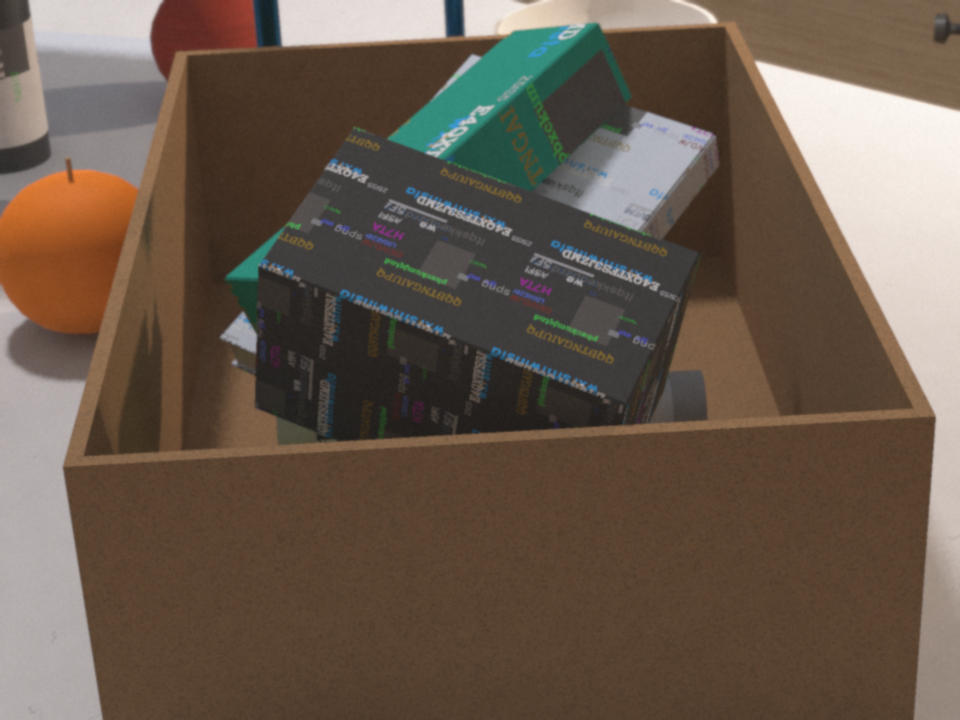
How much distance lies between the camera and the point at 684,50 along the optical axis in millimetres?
937

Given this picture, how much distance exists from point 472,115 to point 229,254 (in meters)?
0.234

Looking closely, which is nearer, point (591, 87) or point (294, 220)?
point (294, 220)

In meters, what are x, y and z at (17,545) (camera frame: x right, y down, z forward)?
(-0.180, 0.072, 0.782)

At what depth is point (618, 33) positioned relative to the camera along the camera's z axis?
931mm

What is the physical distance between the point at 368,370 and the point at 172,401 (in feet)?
0.624

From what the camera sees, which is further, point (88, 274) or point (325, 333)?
point (88, 274)

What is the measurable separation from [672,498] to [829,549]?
53mm

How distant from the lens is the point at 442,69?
935mm

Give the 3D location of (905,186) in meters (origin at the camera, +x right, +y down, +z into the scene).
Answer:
(0.225, -0.092, 1.061)

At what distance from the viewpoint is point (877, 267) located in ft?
3.196

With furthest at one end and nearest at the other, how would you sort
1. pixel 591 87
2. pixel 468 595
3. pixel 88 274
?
1. pixel 88 274
2. pixel 591 87
3. pixel 468 595

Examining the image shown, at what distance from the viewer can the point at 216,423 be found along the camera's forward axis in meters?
0.856

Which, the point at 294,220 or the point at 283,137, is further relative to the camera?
the point at 283,137

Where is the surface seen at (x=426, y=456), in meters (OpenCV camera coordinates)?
(-0.016, 0.029, 0.598)

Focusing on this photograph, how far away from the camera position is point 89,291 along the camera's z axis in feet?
2.971

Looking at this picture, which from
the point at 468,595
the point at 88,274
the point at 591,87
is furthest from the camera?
the point at 88,274

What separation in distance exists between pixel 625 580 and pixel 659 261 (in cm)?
10.2

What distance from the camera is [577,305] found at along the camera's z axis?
0.626 m

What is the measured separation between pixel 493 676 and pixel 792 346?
0.232m

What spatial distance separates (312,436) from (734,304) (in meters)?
0.256

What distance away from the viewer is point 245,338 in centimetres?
77.0

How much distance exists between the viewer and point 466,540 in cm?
61.2
